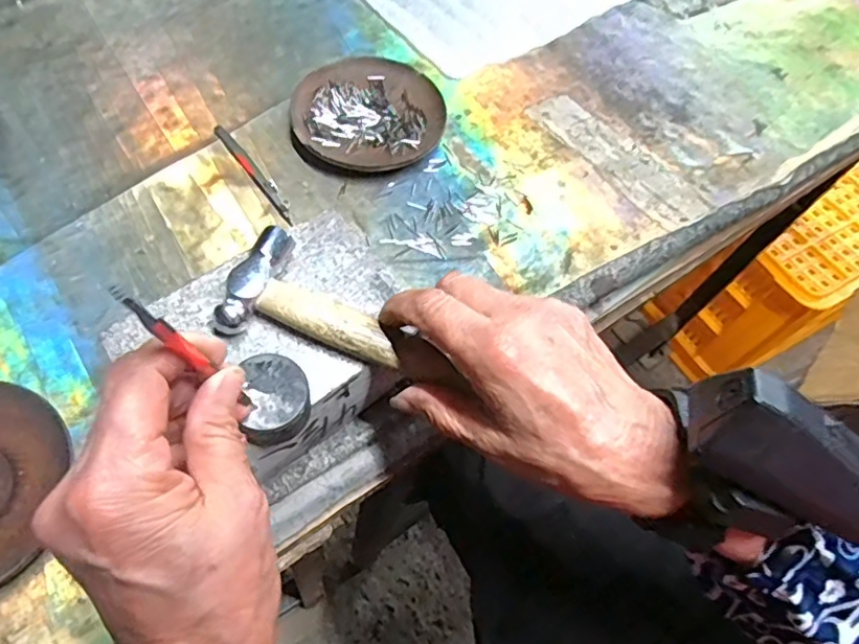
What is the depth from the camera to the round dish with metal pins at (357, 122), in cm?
46.3
